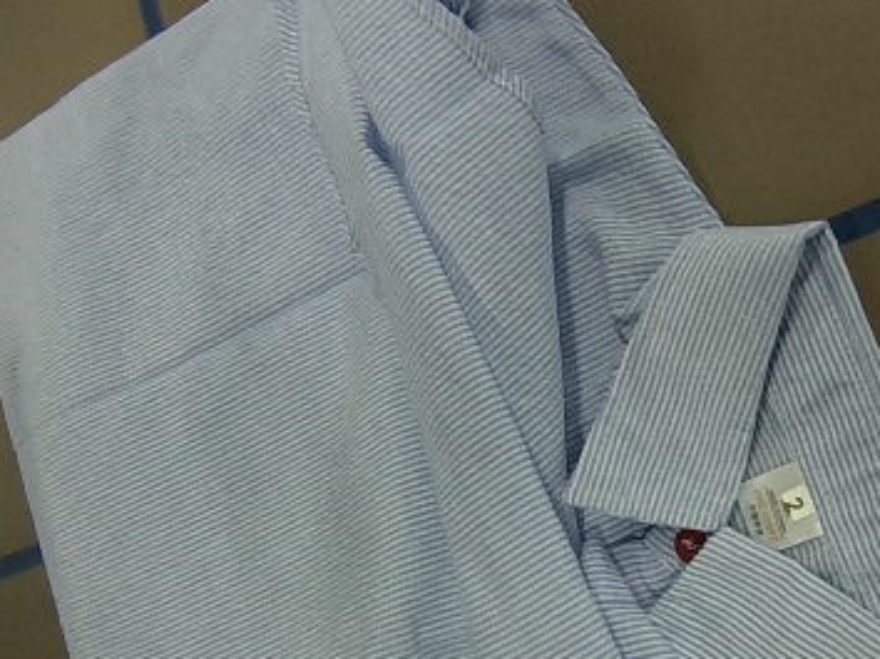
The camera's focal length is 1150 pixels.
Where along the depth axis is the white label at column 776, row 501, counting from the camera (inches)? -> ~14.8 in.
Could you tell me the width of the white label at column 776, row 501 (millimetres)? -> ~24 mm.
